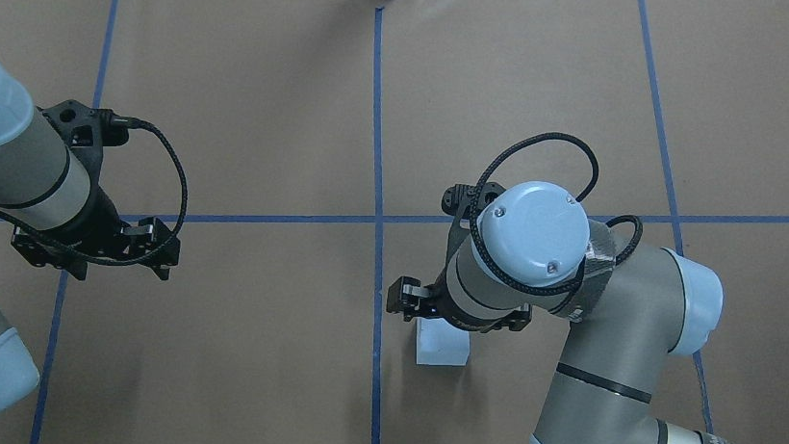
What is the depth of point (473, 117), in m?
0.96
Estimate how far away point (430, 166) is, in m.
0.93
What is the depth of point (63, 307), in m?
0.85
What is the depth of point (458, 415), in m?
0.81
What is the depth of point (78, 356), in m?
0.83
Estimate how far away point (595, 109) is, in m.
0.97
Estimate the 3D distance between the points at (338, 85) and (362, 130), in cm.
8.5
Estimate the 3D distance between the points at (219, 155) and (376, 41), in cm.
29.3
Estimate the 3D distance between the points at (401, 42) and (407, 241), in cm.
32.8
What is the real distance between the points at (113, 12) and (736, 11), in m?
0.95
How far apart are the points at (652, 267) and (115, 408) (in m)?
0.62
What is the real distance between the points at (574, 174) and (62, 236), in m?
0.65
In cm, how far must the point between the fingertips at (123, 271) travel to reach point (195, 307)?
12.7
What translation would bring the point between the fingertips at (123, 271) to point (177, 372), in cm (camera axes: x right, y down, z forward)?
3.4, 12.0, 8.0
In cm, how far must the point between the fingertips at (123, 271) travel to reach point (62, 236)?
16.4
